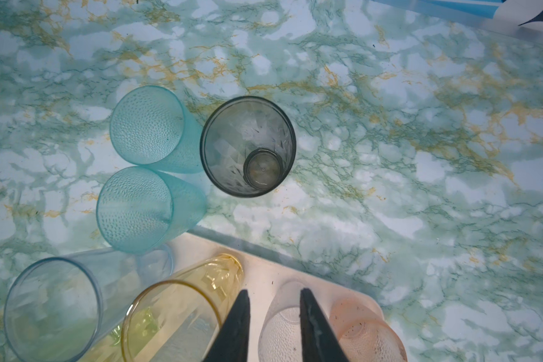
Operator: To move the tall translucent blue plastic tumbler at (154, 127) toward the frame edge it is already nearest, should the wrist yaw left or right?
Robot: right
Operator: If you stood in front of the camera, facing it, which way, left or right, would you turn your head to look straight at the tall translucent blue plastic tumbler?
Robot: right
